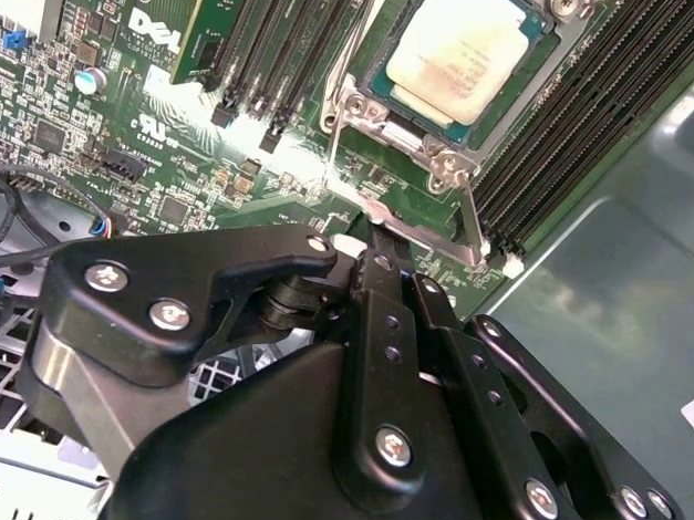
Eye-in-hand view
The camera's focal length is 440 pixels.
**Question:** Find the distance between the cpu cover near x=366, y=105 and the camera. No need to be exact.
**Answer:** Somewhere near 0.18 m.

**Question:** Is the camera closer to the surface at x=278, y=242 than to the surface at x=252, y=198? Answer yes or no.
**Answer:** Yes

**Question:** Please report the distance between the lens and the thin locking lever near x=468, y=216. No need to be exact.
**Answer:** I'd estimate 0.19 m.

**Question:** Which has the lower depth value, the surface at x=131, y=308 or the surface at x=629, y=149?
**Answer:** That would be the surface at x=131, y=308.

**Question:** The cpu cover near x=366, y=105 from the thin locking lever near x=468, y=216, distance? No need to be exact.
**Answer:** Roughly 0.06 m in a straight line.

